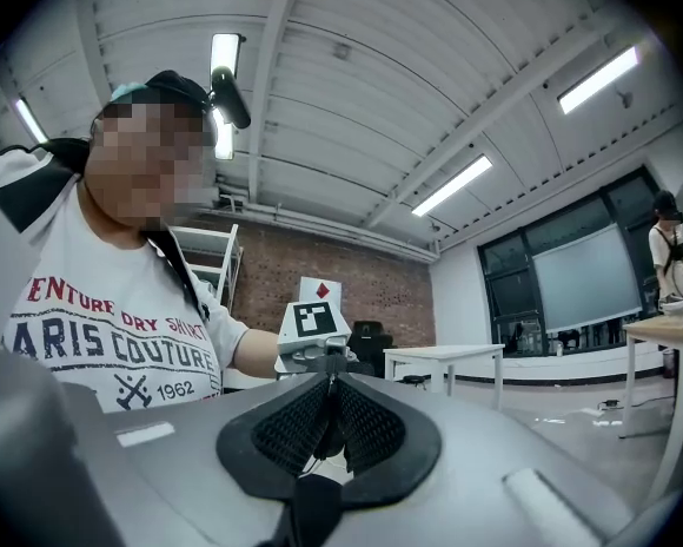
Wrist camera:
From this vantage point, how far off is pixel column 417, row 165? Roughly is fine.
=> 2.2 m
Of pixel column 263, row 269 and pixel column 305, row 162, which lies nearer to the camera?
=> Pixel column 305, row 162
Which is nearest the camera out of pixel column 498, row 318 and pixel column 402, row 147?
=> Pixel column 402, row 147
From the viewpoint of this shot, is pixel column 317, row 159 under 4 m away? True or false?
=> True
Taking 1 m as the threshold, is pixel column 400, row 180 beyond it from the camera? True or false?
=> True
